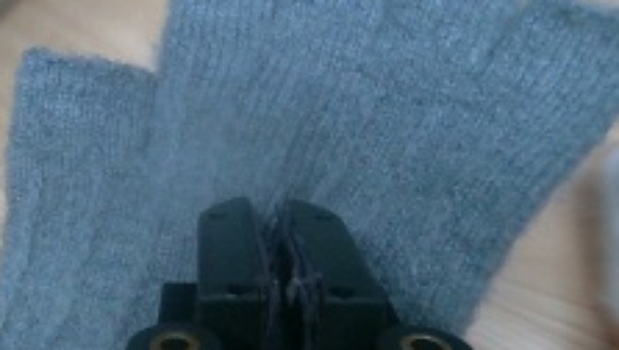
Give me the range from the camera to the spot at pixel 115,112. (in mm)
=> About 146 mm.
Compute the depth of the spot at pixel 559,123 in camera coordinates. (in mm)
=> 155 mm or so.
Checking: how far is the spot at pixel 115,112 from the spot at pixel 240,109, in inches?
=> Straight line: 1.2 in.
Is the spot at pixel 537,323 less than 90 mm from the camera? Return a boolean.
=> False
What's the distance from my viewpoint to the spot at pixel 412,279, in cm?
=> That's 12.2 cm.
